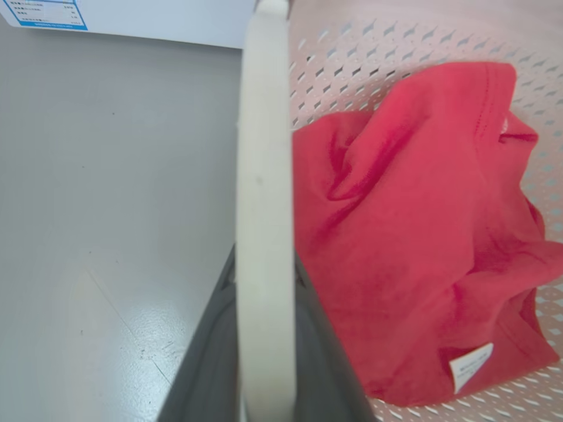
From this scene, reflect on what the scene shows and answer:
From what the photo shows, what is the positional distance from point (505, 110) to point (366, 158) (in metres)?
0.093

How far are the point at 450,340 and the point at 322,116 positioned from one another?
151mm

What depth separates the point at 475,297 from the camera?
6.27 inches

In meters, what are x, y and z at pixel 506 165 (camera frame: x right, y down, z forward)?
(0.143, -0.029, 0.184)

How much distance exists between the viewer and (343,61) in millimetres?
155

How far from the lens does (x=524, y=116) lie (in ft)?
0.631

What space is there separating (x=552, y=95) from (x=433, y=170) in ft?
0.342

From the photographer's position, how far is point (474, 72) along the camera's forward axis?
0.547ft

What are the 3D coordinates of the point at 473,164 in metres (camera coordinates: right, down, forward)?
(0.108, -0.026, 0.163)

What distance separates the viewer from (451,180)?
157 mm

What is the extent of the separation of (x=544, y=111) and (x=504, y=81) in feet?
0.141

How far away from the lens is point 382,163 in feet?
0.559

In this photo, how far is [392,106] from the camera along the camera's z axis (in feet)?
0.542

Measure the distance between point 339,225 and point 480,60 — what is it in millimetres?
130

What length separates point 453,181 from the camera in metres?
0.157

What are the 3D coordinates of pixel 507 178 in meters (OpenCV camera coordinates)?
(0.145, -0.021, 0.185)

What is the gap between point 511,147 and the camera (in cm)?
18.3

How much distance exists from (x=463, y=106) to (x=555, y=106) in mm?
71
